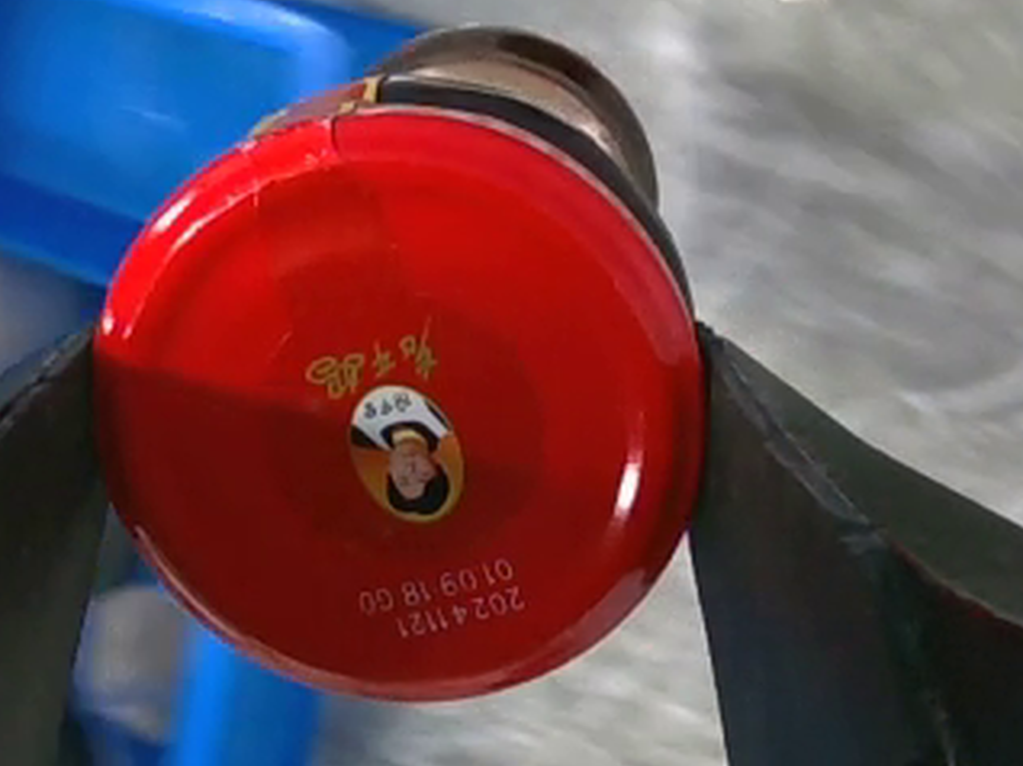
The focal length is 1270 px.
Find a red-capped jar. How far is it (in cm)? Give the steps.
Location: (397, 352)
Endpoints: (105, 457), (687, 304)
Span in pixels = √((687 - 105)² + (457 - 304)²) = 602 px
Real span ≈ 6.2 cm
Distance = focal length · real span / span in pixels = 1270 · 6.2 / 602 = 13.1 cm
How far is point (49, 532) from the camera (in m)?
0.117
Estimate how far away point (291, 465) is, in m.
0.131
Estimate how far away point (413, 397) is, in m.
0.128
